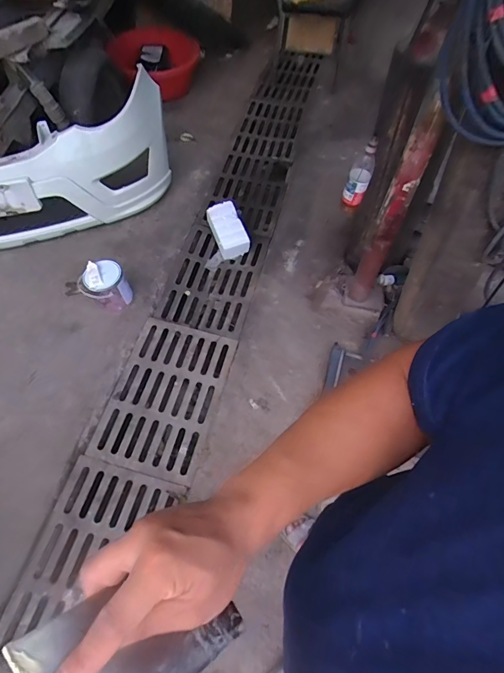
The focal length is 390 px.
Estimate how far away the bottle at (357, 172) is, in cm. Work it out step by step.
Edge pixels: (374, 136), (349, 207)
Actual span ≈ 23.0 cm
Apparent span = sqrt((374 - 349)^2 + (207 - 136)^2) = 75 px
Depth = focal length * actual span / apparent span = 390 * 23.0 / 75 = 119.6 cm
